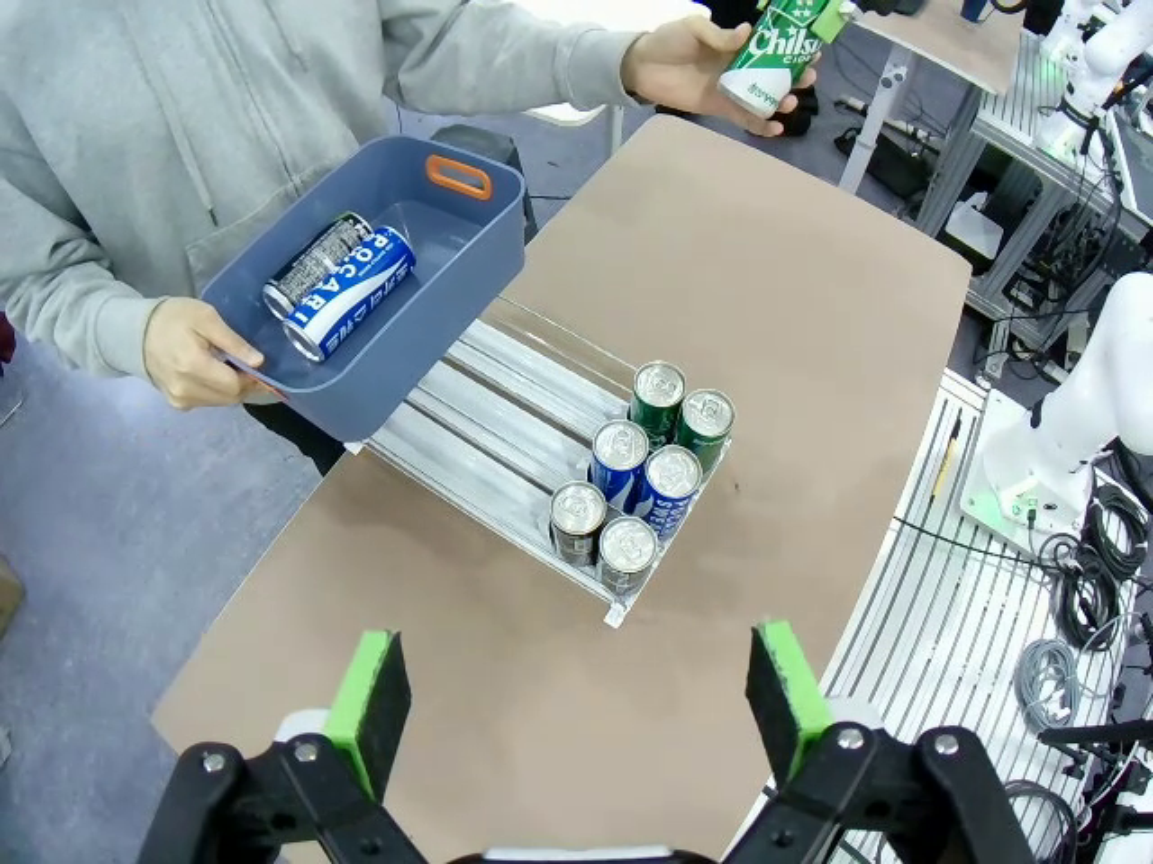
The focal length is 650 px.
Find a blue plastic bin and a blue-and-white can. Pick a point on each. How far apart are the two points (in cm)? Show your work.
Blue plastic bin: pixel (454, 202), depth ≈ 61.9 cm
Blue-and-white can: pixel (671, 486), depth ≈ 57.5 cm
Offset across the image ≈ 35.0 cm
Depth offset = 61.9 − 57.5 = 4.4 cm
Straight-line distance = √(offset across the image² + depth offset²) = √(35.0² + 4.4²) = 35.3 cm
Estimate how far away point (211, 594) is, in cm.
152.1
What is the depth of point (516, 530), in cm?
69.5
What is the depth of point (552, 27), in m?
0.55
